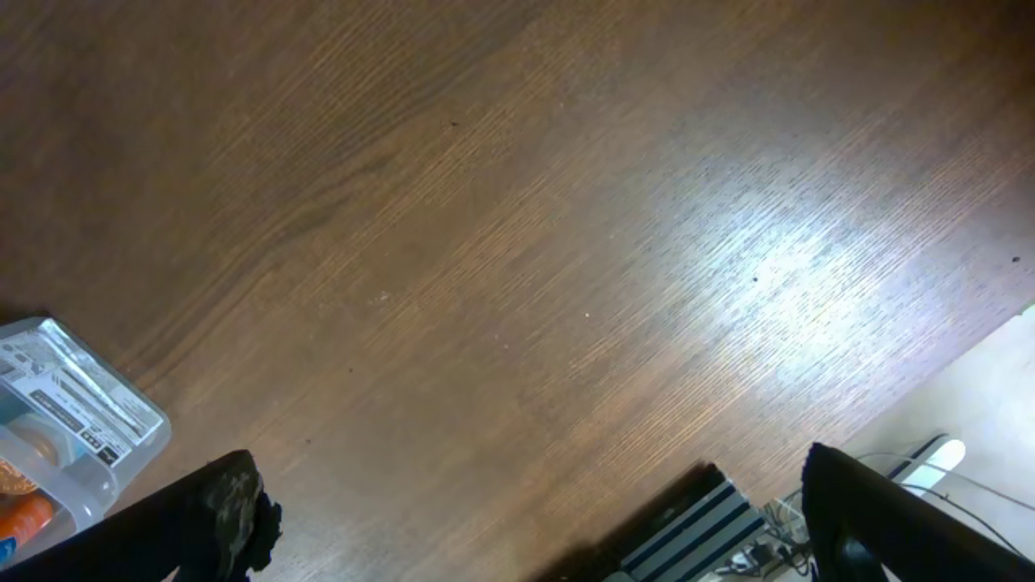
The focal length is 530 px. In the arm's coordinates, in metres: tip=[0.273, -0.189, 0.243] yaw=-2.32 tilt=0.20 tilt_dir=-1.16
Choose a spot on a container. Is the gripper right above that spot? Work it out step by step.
Container: at (65, 403)
Spot straight below the gripper: (483, 248)
Gap right in the image ≈ -0.236 m
Gap up in the image ≈ -0.076 m
Image right, in the arm's axes = (cos(yaw), sin(yaw)) = (cos(-2.32), sin(-2.32)) = (-0.681, -0.732)
Image up, in the arm's axes = (-sin(yaw), cos(yaw)) = (0.732, -0.681)
Move = gap right · image right + gap up · image up = -0.236 · (-0.681, -0.732) + (-0.076) · (0.732, -0.681) = (0.105, 0.225) m
Goal = tip + move = (0.273, -0.189) + (0.105, 0.225) = (0.378, 0.036) m
Distance to move = √(0.105² + 0.225²) = 0.248 m
Lined up (within 0.02 m)? 0.248 ≥ 0.02, so no
